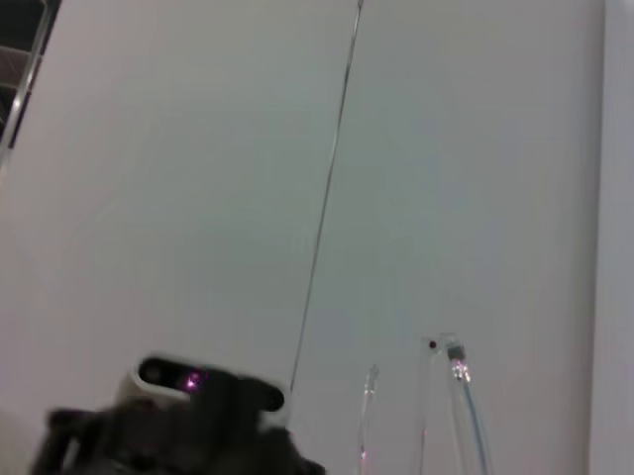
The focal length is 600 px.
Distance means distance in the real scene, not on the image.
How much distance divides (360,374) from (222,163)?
28.9cm

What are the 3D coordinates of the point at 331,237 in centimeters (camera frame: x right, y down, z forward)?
(0.9, -0.2, 70.3)

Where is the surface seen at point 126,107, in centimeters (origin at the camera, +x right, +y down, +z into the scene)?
(-23.3, -15.5, 71.2)

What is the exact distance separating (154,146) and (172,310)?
19.5 cm

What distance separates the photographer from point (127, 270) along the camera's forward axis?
2.159 feet

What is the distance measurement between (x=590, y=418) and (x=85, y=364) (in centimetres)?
53.6

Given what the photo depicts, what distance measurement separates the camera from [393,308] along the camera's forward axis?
2.228 ft

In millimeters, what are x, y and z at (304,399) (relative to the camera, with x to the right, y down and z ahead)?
(-20, 171, 640)

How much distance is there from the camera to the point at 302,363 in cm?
65.5

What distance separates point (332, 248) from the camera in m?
0.699

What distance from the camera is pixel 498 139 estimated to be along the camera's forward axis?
2.460 feet

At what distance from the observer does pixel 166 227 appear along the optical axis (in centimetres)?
67.7

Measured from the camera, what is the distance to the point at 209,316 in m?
0.652

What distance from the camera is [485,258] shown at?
0.705 m

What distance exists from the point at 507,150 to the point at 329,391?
1.198 feet

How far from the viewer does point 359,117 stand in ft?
2.461

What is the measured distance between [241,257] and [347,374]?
0.175 m

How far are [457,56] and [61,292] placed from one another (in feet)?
1.835
